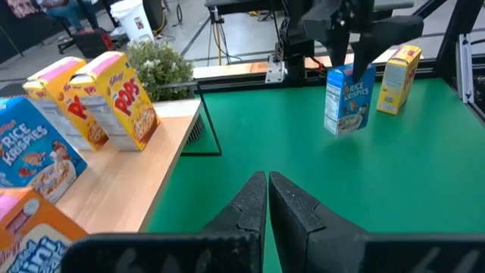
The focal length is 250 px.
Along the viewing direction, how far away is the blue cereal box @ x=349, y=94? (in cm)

About 42.4 cm.

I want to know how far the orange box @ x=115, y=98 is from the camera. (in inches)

About 12.5 in.

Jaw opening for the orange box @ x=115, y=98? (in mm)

About 78 mm.

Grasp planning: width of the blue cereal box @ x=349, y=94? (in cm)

About 8.4 cm.

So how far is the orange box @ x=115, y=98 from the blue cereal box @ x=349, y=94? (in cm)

About 36.7 cm.

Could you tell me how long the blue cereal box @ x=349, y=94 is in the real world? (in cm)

About 12.7 cm.

